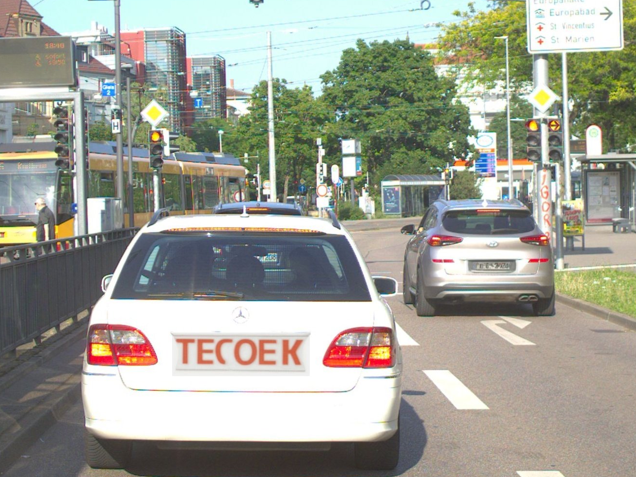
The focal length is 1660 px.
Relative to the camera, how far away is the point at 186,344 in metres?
8.33

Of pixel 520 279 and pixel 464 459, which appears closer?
pixel 464 459

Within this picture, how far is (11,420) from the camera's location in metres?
10.9

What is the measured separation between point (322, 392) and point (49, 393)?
15.1ft

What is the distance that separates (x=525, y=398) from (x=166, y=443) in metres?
5.67

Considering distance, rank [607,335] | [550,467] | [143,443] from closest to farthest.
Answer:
[143,443] → [550,467] → [607,335]

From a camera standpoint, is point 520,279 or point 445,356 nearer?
point 445,356

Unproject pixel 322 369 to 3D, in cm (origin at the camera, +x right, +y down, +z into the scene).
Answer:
(2, 65, 837)

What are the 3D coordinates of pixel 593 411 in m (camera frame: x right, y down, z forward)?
(2.11, 1.32, 12.77)

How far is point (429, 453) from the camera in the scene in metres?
10.3

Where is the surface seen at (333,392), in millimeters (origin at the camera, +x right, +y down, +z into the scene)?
(80, 773, 8376)

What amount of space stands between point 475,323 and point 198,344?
1404 cm

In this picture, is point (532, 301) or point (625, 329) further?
point (532, 301)

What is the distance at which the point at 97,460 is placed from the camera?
907cm

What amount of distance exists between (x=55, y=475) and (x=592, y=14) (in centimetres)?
2308

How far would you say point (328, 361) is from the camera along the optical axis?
27.6 ft

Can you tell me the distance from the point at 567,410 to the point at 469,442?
2.01 m

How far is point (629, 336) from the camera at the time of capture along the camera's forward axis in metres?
20.0

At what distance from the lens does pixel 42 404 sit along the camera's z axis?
1181 centimetres

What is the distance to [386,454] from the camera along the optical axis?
8.46 m

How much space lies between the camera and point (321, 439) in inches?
329

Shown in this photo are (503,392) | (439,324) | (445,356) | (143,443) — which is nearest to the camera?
(143,443)

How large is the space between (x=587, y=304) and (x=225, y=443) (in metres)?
17.4
